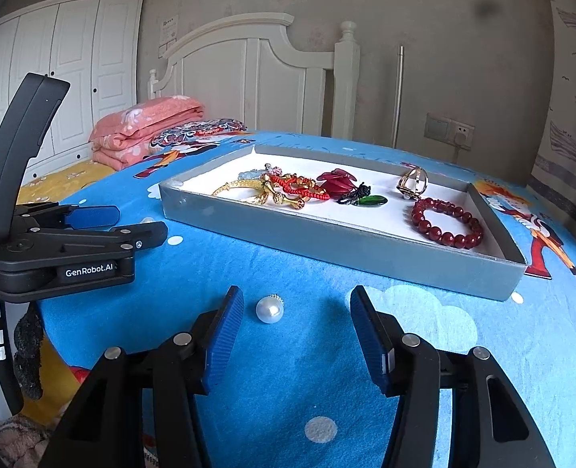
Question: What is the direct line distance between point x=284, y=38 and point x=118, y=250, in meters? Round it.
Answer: 1.04 meters

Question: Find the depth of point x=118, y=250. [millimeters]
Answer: 105 millimeters

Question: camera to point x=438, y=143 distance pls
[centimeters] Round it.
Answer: 68 centimeters

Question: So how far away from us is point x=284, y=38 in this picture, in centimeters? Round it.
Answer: 77 centimeters

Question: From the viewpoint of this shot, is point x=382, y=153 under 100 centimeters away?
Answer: yes

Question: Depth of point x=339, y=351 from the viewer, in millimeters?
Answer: 104 millimeters

